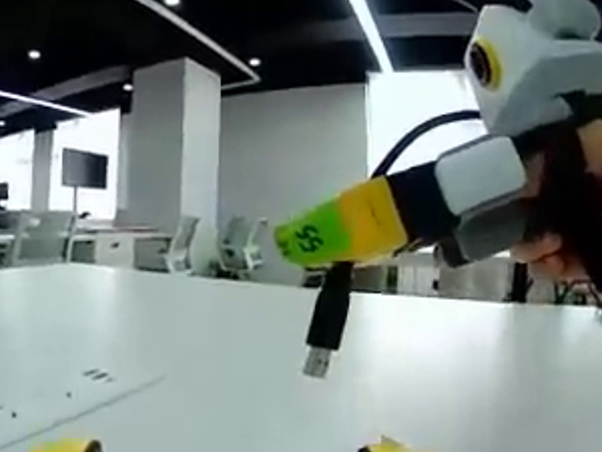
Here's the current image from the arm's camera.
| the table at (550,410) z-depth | 0.220 metres |
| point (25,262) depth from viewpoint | 2.036 metres |
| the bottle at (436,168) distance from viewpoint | not in the image |
